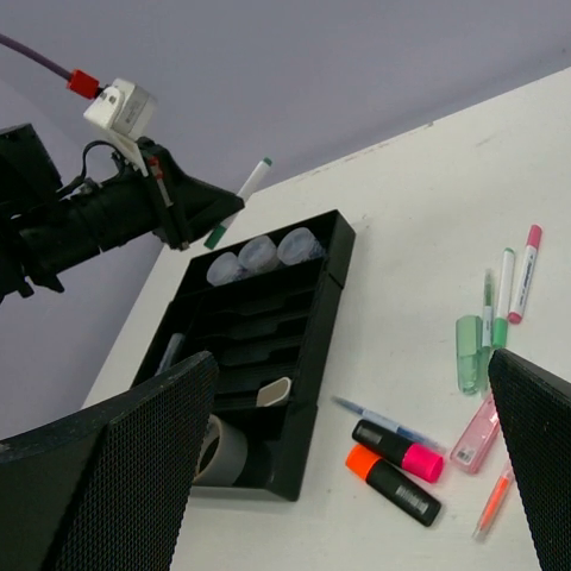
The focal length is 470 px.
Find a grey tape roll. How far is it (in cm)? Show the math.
Pixel: (221, 460)
Edge pixels: (215, 486), (230, 426)
Size in pixels = √((230 − 215)² + (486 − 426)²) = 62 px
Real size ≈ 6.7 cm
Distance = focal length × real size / size in pixels = 470 × 6.7 / 62 = 50.8 cm
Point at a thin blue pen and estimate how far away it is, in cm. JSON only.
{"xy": [369, 415], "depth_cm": 49.2}
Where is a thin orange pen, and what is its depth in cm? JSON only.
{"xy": [499, 493], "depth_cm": 38.3}
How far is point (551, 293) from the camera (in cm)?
46.7
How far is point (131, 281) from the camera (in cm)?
103.0
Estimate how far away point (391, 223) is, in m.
0.669
